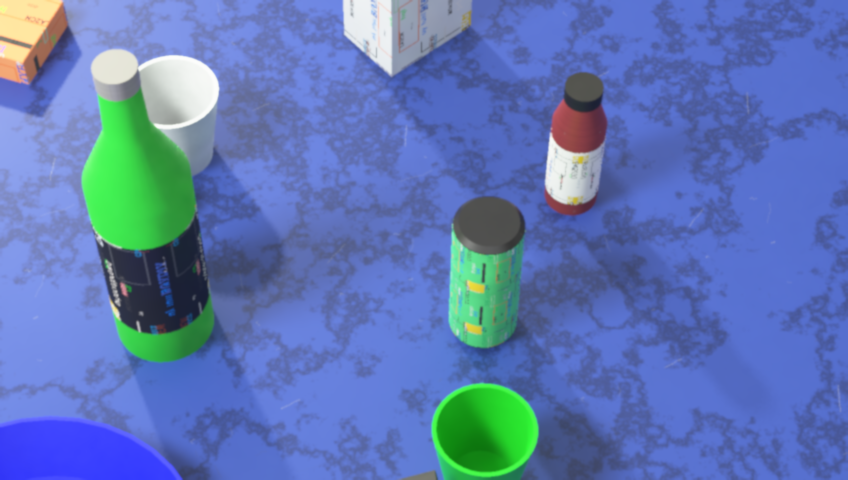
### How far is the spot at pixel (x=586, y=389) from where the picture was taken?
Roughly 4.4 ft from the viewpoint.

### Estimate the distance between the camera and the can seen at (x=486, y=270).
I'd estimate 4.2 ft.

### Which of the spot at pixel (x=87, y=168) or the cup seen at (x=180, y=102) is the shorter distance from the camera?
The spot at pixel (x=87, y=168) is nearer.

### Report the point-to-point distance between the bottle seen at (x=576, y=146) and the cup seen at (x=180, y=102).
Roughly 1.1 ft in a straight line.

### Please report the distance between the lens and the spot at pixel (x=497, y=431).
Roughly 4.2 ft from the viewpoint.

